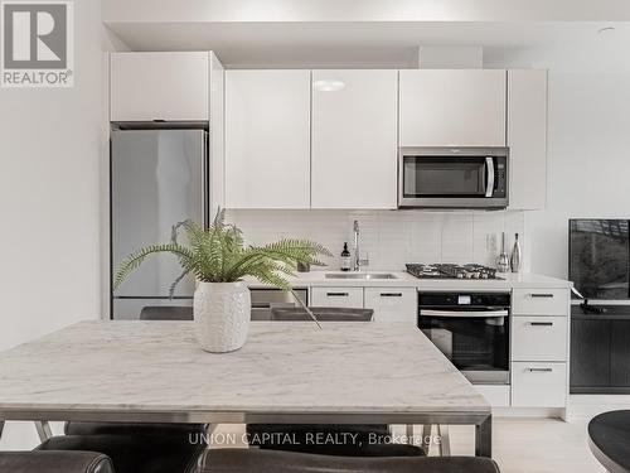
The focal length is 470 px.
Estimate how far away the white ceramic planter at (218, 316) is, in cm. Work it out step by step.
Endpoints: (222, 282), (222, 353)
Actual size ~ 21.3 cm
Size in the image = 353 - 282 = 71 px
Depth = focal length * actual size / size in the image = 470 * 21.3 / 71 = 141.0 cm
